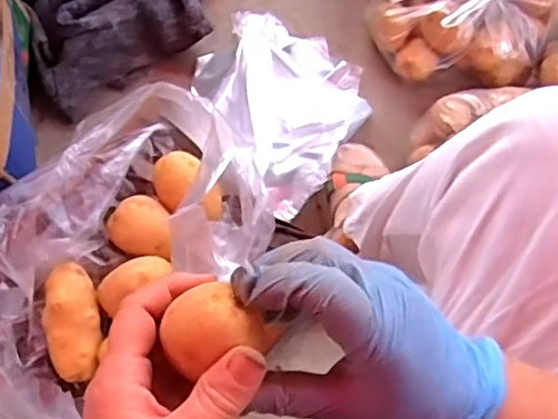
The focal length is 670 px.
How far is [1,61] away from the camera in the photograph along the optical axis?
0.496 meters

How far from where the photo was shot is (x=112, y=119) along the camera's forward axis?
1.758ft

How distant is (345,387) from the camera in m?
0.298

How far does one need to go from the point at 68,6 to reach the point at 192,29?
0.167m

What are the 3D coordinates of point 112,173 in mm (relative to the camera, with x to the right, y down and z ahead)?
(-148, -31, 582)

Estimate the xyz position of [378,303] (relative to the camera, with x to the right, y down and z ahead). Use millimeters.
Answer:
(41, 39, 283)

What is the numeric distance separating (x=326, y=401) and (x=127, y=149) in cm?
35.8

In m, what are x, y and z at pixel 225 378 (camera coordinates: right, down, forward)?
(-0.023, 0.071, 0.278)

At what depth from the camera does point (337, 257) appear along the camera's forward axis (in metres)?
0.289

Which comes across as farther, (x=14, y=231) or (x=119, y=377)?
(x=14, y=231)

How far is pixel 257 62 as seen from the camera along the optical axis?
2.764 ft

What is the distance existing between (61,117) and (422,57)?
508 millimetres

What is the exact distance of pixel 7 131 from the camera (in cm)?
52.3

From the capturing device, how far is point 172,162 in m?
0.592

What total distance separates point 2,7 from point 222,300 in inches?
13.22

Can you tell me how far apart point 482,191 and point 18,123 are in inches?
14.73

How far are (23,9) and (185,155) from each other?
412 millimetres

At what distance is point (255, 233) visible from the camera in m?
0.530

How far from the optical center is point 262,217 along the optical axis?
53.4cm
